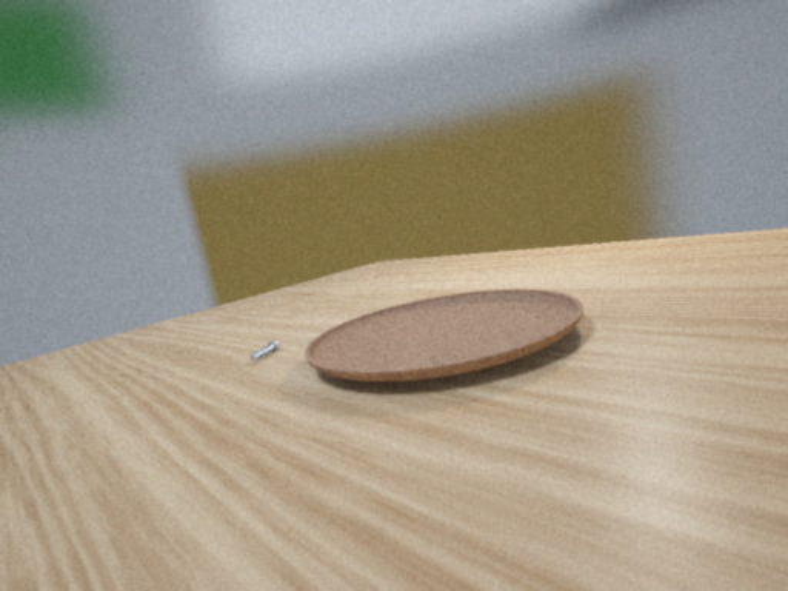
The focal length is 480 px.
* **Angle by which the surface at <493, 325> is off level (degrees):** 0
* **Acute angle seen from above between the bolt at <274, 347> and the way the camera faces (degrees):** 21
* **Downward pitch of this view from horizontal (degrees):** 10
